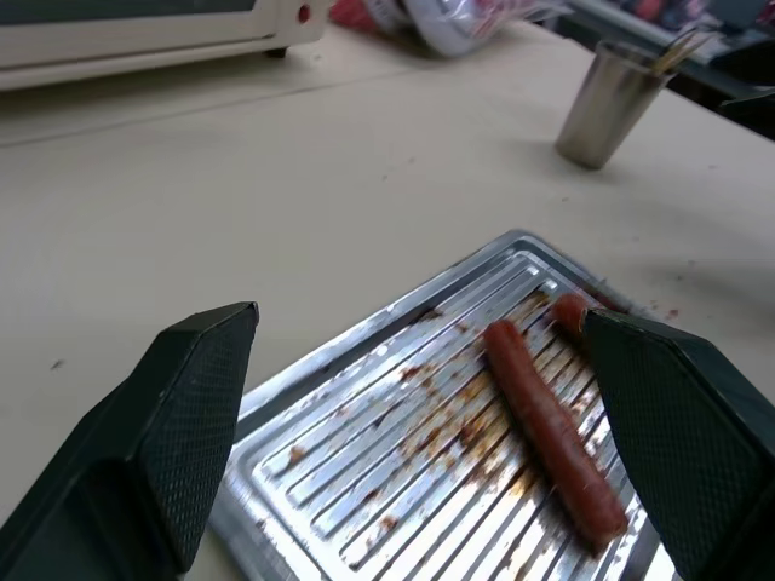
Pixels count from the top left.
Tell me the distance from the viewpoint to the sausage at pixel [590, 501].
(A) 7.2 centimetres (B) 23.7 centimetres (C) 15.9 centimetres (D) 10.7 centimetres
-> C
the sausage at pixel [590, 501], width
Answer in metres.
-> 0.018 metres
